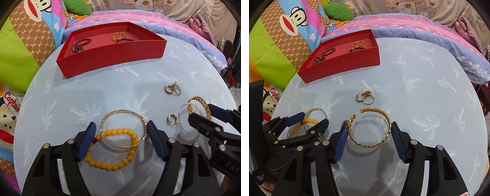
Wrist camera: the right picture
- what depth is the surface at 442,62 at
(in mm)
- Roughly 204 millimeters.
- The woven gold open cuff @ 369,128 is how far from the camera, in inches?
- Roughly 5.6 inches.
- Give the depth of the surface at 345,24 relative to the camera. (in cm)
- Roughly 57.3 centimeters.
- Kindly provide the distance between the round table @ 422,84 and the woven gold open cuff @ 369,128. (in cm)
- Roughly 13.7 centimeters.
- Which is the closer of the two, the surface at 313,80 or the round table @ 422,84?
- The round table @ 422,84.
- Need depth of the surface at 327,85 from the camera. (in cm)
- Roughly 21.6 centimeters.
